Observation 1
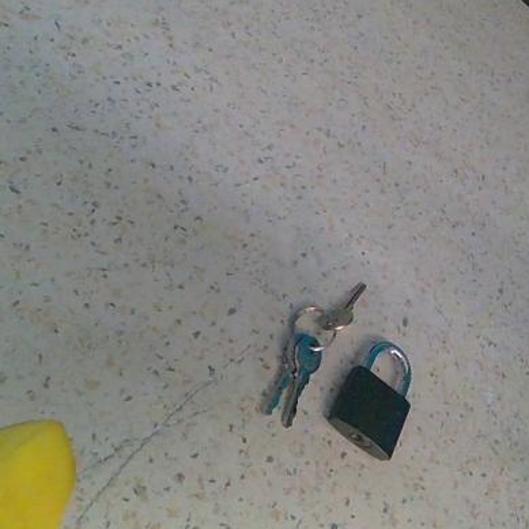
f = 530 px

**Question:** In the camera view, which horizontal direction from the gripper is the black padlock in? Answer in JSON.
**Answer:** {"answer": "right"}

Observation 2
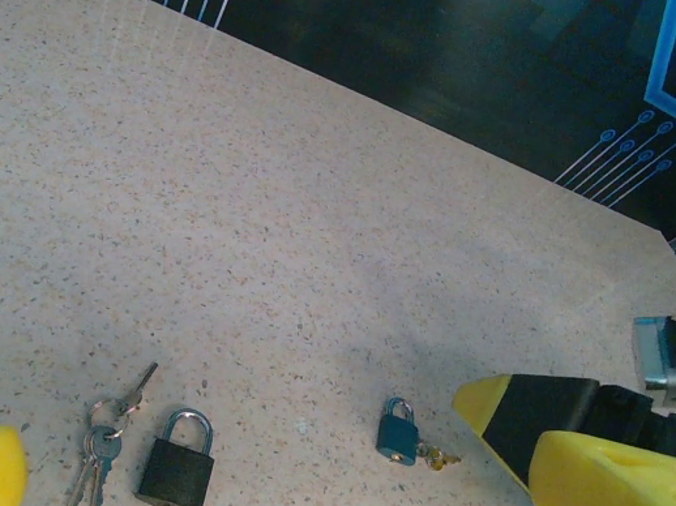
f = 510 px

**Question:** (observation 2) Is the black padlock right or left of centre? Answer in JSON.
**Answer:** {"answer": "left"}

